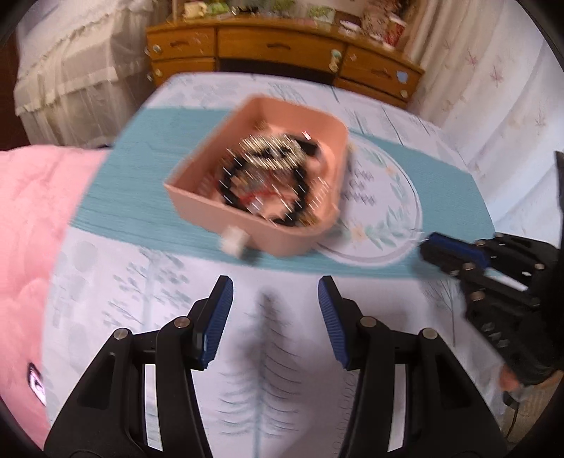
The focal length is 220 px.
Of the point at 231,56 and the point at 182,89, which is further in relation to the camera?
the point at 231,56

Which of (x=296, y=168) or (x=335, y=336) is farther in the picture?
(x=296, y=168)

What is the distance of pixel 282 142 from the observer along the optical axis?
0.220m

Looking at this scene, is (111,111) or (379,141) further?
(111,111)

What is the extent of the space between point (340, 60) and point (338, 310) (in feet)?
2.892

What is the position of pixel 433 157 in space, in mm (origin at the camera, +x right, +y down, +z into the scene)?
(291, -120, 314)

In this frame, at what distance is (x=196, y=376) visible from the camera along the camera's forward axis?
0.418 ft

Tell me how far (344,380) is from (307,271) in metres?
0.104

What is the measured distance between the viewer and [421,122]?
0.384 m

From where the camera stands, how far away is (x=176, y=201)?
164 mm

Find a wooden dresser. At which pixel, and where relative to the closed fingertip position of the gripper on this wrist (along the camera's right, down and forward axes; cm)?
(282,46), offset (2.2, -69.6, 48.8)

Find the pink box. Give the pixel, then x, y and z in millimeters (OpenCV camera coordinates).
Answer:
[226, 215], at (-36, -5, 153)

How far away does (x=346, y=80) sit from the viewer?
70.8 cm

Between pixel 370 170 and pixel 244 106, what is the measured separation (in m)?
0.176

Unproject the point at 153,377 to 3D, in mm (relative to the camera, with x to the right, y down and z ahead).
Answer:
(-99, 125, 119)

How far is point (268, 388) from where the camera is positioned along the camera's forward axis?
130 millimetres

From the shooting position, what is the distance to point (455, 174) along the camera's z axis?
1.004ft

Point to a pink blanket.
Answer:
(32, 247)

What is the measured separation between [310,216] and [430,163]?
0.273 meters

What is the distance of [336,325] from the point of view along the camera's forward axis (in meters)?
0.083
